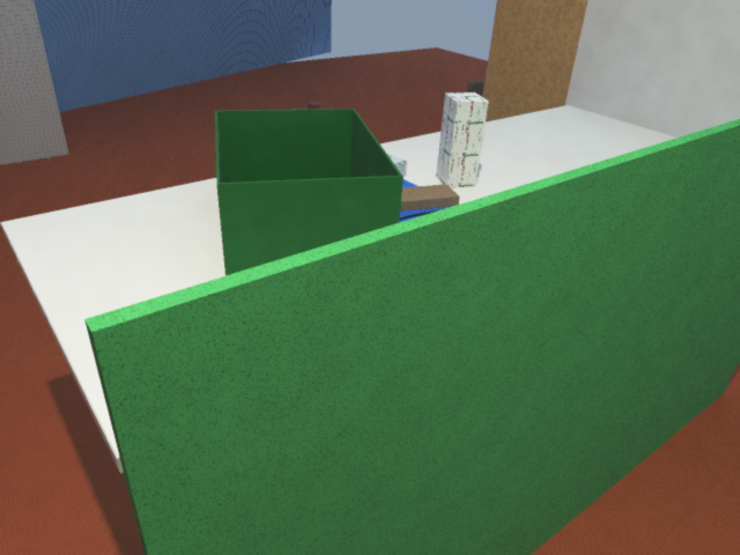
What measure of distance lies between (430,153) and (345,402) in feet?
3.398

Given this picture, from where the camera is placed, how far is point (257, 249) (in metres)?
0.974

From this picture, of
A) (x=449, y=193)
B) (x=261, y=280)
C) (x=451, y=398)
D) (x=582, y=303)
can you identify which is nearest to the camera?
(x=261, y=280)

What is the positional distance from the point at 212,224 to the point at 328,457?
2.002ft

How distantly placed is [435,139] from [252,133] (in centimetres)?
60.9

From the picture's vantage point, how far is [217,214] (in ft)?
3.918

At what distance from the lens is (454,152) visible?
4.355 ft

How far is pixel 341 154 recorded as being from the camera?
1339 millimetres

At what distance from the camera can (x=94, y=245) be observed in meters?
1.061

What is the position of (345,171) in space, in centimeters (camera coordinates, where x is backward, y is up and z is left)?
(-136.3, 24.7, 5.8)

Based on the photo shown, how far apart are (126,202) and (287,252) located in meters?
0.449

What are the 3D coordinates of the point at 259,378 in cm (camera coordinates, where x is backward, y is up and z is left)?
(-57.4, -9.9, 10.9)

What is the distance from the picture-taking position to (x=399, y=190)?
97.7 centimetres

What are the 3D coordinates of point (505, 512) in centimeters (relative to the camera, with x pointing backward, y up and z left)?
(-117.1, -47.2, -27.3)

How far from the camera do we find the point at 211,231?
1.128m

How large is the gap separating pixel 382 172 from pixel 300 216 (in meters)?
0.205

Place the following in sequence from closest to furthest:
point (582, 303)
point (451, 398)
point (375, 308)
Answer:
point (375, 308) < point (451, 398) < point (582, 303)

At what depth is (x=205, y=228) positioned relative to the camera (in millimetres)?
1140

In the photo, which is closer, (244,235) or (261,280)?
(261,280)

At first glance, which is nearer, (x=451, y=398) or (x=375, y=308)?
(x=375, y=308)

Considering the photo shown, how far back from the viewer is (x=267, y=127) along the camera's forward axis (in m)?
1.269

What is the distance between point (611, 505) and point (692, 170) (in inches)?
37.95

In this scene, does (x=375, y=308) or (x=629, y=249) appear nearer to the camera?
(x=375, y=308)
